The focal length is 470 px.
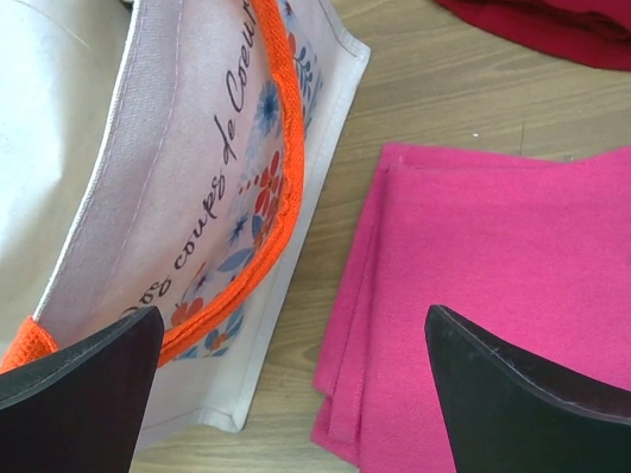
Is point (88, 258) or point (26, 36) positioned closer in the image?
point (88, 258)

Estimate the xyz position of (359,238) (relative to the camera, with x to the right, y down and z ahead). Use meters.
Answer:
(0.033, 0.002, 0.355)

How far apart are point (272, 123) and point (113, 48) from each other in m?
0.14

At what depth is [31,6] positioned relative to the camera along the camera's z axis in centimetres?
26.9

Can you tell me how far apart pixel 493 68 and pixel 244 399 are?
331 millimetres

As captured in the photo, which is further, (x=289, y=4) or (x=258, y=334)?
(x=258, y=334)

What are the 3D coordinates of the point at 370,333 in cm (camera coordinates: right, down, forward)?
(3.7, 6.6, 31.6)

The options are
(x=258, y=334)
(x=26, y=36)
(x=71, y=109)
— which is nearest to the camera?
(x=26, y=36)

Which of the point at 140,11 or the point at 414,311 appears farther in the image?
the point at 414,311

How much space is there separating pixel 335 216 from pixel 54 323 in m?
0.26

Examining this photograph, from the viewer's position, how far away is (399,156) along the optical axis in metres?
0.37

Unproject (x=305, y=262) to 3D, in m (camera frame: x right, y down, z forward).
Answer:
(-0.008, 0.021, 0.384)

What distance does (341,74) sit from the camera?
400mm

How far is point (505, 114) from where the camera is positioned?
363 mm

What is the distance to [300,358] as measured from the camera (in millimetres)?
366

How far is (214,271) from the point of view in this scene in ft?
0.84

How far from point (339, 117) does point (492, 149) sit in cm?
12.7

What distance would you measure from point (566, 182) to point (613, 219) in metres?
0.04

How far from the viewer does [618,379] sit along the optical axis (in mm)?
275

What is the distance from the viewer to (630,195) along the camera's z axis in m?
0.30

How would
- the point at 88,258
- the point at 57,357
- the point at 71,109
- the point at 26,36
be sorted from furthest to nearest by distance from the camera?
the point at 71,109 > the point at 26,36 > the point at 88,258 > the point at 57,357

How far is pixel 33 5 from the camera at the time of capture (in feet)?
0.89

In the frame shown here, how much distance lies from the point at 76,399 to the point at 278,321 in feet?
0.94
